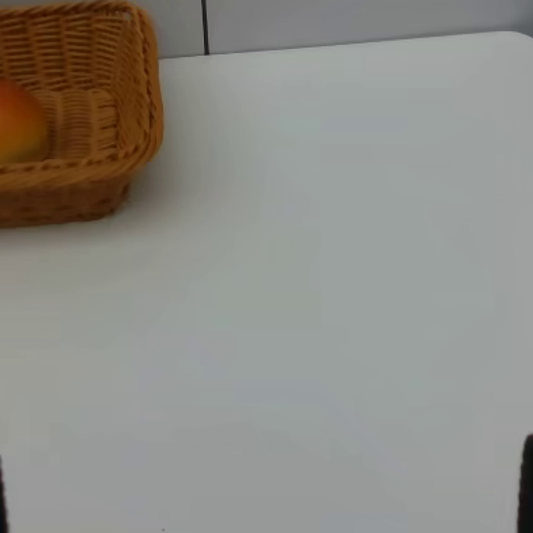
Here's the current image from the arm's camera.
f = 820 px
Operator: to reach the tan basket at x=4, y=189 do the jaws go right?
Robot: No
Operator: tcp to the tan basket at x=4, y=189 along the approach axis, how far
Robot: It's 0.370 m.
